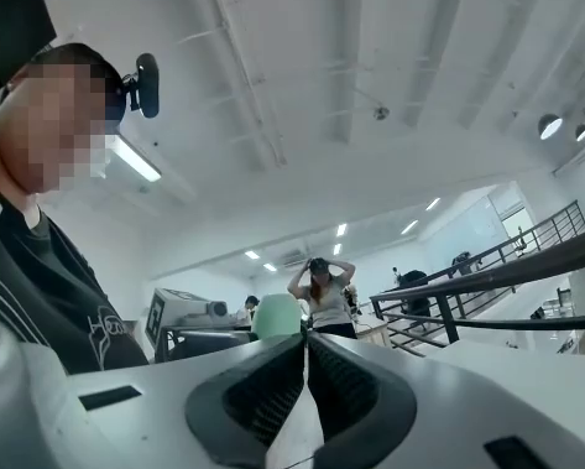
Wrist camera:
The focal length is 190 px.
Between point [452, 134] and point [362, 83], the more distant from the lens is point [452, 134].
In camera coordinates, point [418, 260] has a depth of sixteen feet.
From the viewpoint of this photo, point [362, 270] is sixteen feet away.
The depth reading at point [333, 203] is ten feet.
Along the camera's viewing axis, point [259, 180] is ten feet out.
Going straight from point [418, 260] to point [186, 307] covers twenty feet.
